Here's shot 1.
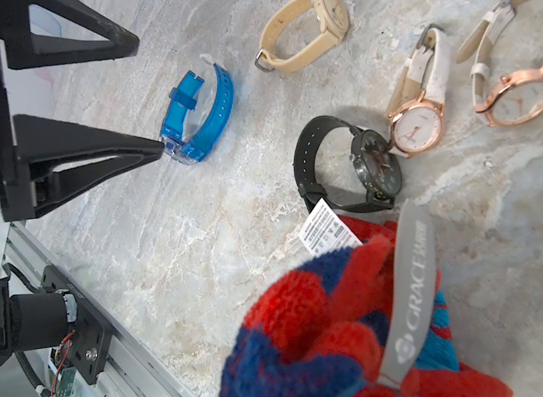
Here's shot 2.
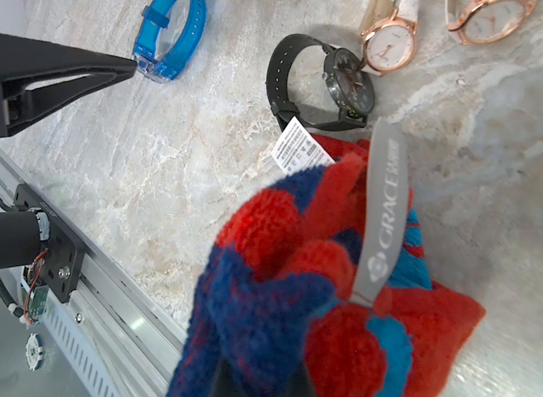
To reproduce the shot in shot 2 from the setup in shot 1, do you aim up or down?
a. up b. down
b
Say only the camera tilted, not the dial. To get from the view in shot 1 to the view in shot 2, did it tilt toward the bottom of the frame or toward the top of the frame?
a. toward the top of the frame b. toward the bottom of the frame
b
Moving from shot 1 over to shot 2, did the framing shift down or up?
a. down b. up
a
